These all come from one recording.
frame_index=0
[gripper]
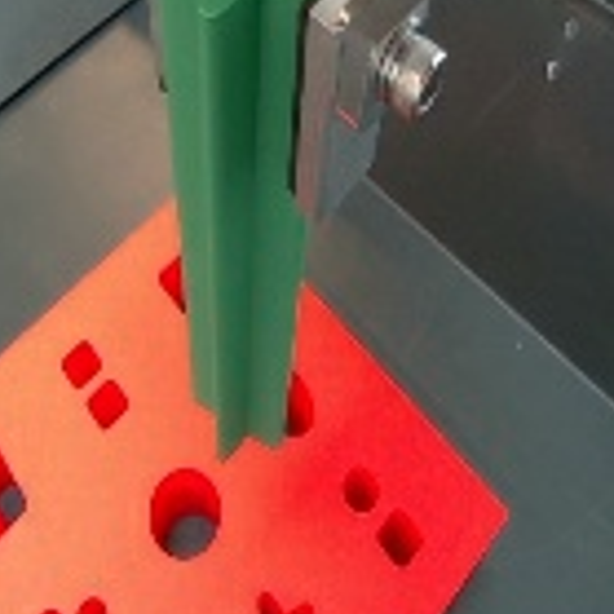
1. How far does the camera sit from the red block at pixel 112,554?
0.328 m
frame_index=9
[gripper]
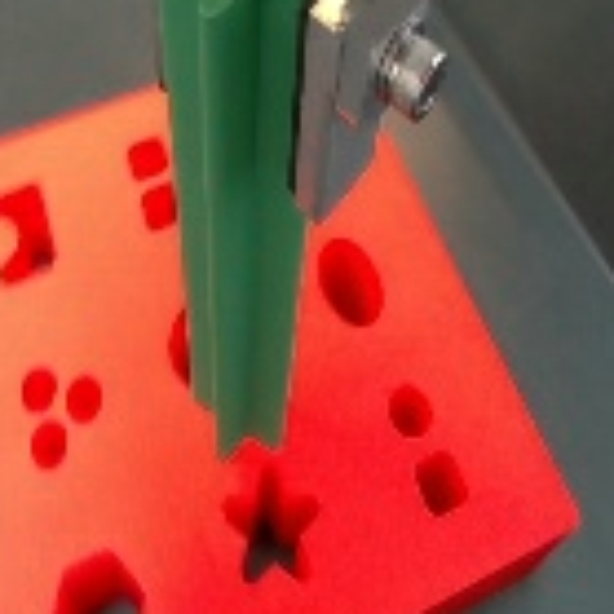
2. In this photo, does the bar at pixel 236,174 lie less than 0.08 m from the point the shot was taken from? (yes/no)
no
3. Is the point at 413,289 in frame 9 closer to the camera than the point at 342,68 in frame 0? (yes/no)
no
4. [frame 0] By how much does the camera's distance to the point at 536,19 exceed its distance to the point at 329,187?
0.248 m
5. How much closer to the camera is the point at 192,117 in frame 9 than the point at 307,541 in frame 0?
0.197 m
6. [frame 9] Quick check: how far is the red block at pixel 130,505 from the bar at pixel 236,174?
0.158 m
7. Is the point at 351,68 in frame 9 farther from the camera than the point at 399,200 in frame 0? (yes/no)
no
